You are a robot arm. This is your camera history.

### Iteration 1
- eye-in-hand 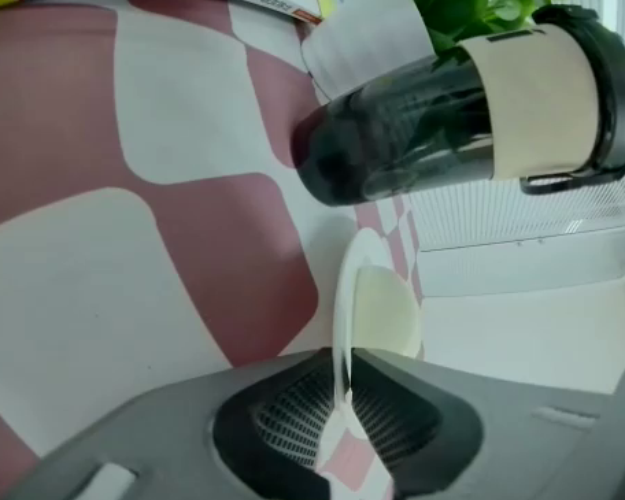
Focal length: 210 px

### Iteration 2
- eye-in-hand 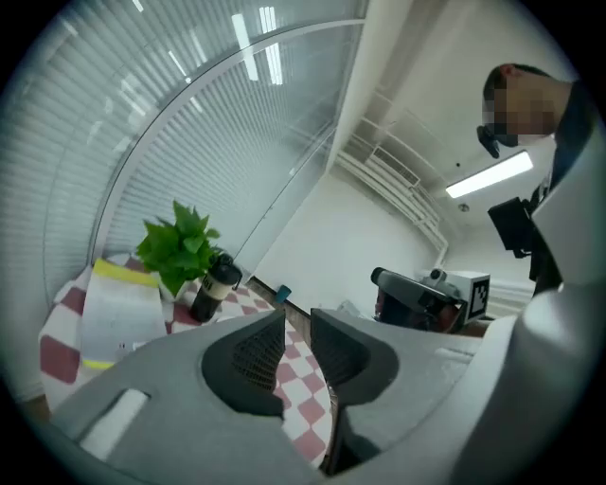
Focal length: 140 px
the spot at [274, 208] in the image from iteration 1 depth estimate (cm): 11
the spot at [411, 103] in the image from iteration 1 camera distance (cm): 8
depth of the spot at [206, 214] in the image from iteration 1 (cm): 8
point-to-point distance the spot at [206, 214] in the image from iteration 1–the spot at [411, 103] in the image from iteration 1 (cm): 10
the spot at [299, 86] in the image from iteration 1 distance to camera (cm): 14
